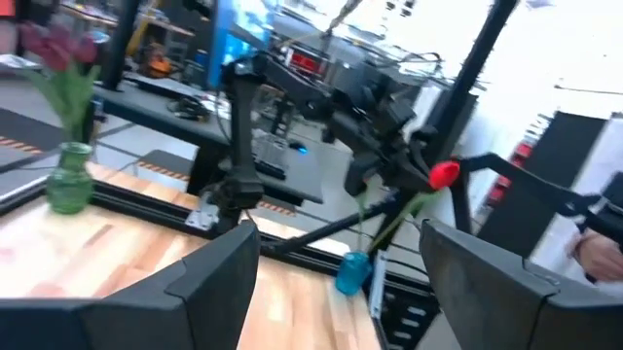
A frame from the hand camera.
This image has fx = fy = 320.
How long is a straight line from the fingertips to the red flower at (444,171)?
357 millimeters
